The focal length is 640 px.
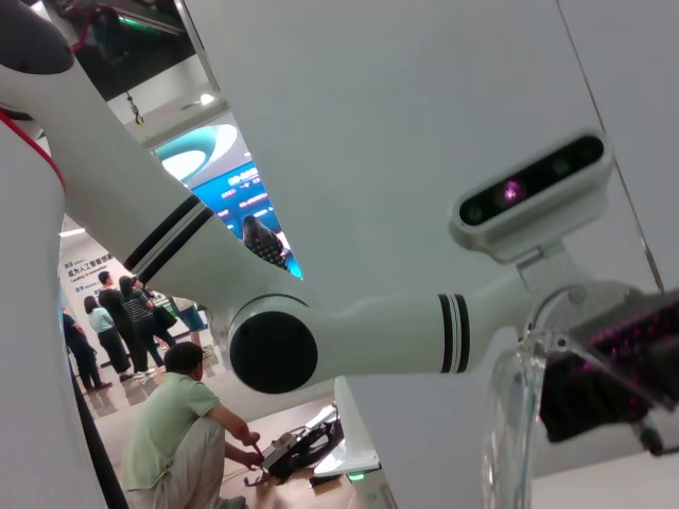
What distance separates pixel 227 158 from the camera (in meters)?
4.742

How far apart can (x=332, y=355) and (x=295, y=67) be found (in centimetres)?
41.8

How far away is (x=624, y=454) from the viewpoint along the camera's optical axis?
733 mm

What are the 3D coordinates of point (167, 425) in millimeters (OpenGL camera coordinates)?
(-696, -656, -2511)

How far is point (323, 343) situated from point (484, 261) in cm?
35.1

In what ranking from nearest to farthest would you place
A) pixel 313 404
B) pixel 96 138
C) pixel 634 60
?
1. pixel 96 138
2. pixel 634 60
3. pixel 313 404

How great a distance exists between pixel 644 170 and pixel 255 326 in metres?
0.457

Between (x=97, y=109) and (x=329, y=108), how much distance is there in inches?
14.18

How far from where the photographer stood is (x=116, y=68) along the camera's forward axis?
184.34 inches

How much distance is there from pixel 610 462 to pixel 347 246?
377 mm

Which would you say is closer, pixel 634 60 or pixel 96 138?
pixel 96 138

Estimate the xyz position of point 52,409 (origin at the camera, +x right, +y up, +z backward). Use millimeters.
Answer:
(-130, -68, -287)

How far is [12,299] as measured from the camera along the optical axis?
0.942 ft

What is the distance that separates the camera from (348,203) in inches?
29.67

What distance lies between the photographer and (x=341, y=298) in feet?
2.575

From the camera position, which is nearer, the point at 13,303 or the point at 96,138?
the point at 13,303

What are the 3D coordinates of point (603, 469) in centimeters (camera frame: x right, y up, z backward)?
(27.7, -22.9, -70.1)

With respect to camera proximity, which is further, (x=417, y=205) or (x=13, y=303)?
(x=417, y=205)

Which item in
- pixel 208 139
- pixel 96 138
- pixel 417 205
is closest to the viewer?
pixel 96 138

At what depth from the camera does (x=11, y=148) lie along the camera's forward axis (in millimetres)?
321

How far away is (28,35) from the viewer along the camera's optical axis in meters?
0.389

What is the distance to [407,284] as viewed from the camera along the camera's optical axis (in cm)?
75.8

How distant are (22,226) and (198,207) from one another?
0.133 m
